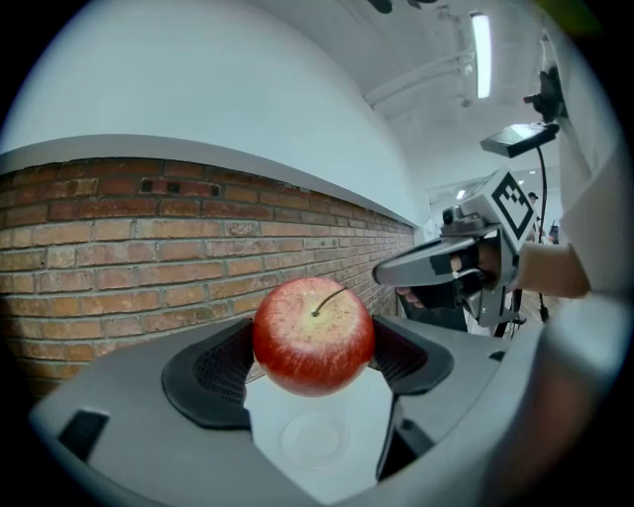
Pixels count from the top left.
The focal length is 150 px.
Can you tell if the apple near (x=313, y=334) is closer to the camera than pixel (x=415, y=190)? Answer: Yes
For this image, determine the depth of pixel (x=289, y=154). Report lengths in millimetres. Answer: Estimated at 394 millimetres.
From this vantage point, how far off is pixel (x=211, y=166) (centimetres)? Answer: 34.9 centimetres, roughly.
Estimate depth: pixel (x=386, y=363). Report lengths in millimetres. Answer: Approximately 64 millimetres.
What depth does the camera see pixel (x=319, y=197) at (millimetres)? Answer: Its depth is about 675 millimetres.
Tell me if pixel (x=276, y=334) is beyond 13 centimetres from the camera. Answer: No
